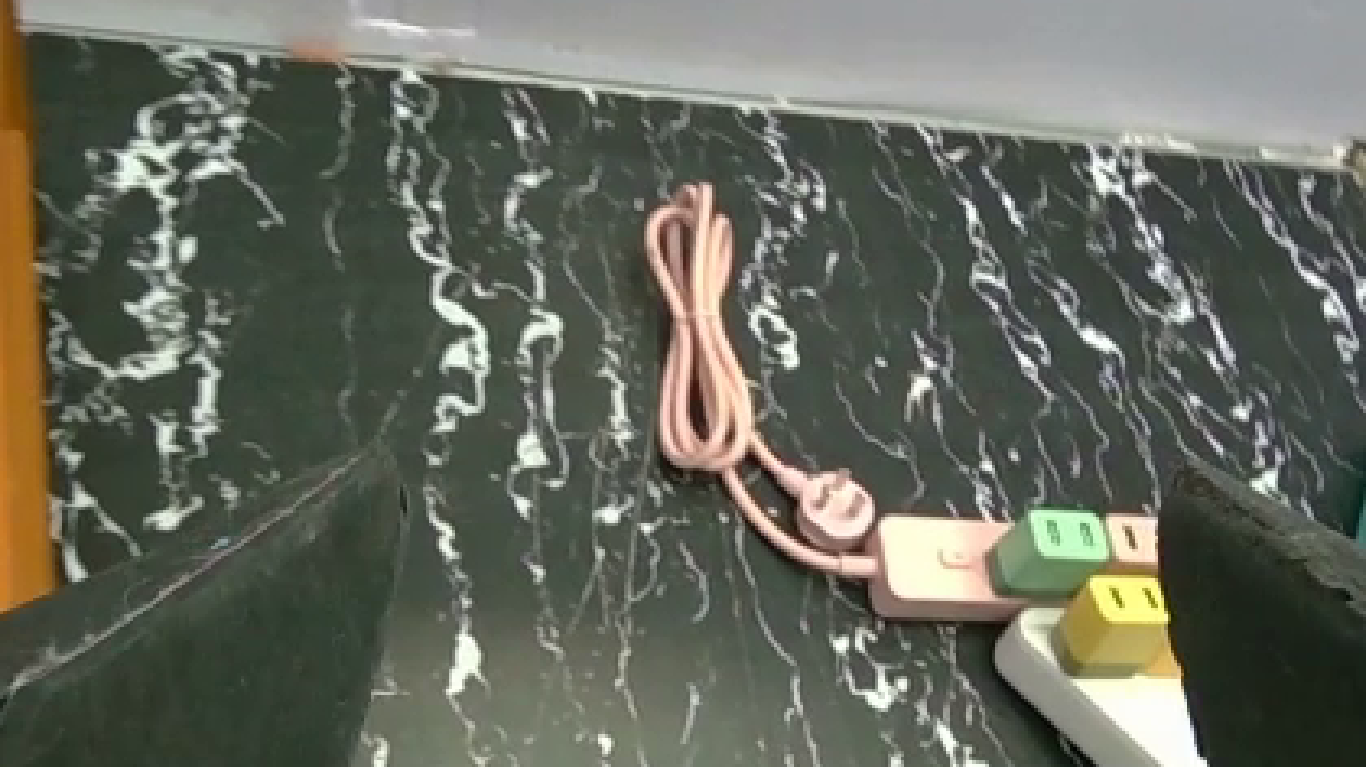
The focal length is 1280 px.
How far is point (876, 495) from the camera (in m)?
0.661
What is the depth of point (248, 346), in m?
0.588
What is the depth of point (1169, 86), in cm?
93.1
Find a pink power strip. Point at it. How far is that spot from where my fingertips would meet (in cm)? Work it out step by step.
Where the fingertips would meet: at (774, 486), depth: about 14.9 cm
Pink power strip: at (931, 557), depth: about 61.5 cm
Ahead = object depth - fingertip depth = 61.5 - 14.9 = 46.6 cm
Right of the fingertips: about 7.0 cm
Down from the fingertips: about 9.3 cm
Total distance = sqrt(ahead^2 + right^2 + down^2) = sqrt(46.6^2 + 7.0^2 + 9.3^2) = 48.0 cm
